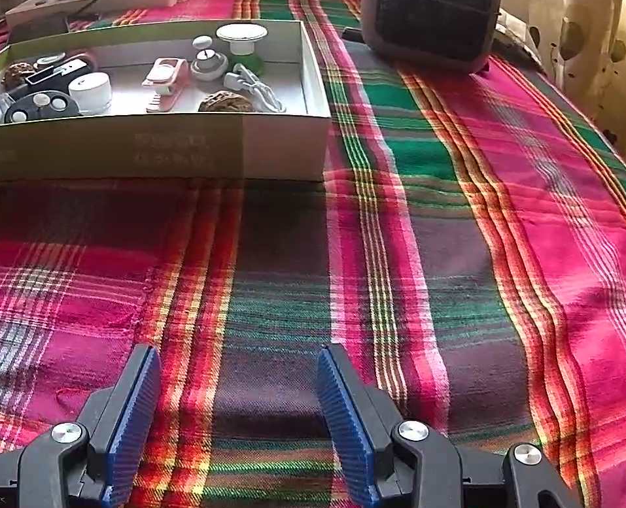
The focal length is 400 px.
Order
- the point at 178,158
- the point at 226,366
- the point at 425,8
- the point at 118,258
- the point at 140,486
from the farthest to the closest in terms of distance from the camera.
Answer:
1. the point at 425,8
2. the point at 178,158
3. the point at 118,258
4. the point at 226,366
5. the point at 140,486

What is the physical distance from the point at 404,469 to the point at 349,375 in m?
0.033

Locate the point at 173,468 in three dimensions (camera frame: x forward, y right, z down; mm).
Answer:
(101, -38, 63)

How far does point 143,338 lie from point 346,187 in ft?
0.375

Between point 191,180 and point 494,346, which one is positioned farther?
point 191,180

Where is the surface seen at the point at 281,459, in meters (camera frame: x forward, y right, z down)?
(0.107, -0.007, 0.061)

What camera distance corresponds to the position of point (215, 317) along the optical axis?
0.136 m

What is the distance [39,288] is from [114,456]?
10.0 centimetres

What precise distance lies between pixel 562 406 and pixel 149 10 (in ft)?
1.700

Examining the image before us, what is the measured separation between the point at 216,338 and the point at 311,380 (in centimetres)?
3.5

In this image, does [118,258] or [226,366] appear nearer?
[226,366]

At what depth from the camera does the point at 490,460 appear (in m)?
0.074

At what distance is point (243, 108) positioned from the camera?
19.3 cm

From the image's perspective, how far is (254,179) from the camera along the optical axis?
0.185 m

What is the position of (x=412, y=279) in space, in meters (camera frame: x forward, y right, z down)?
(0.160, 0.041, 0.010)

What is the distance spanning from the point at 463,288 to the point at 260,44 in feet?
0.732

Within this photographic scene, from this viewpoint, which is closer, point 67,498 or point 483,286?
point 67,498

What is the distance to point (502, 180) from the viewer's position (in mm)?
217

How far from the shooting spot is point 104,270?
0.142 m

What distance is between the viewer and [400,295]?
154 mm

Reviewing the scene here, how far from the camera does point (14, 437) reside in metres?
0.093

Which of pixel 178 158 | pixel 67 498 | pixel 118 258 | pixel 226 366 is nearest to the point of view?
pixel 67 498

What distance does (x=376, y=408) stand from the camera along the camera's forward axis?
8.9 cm
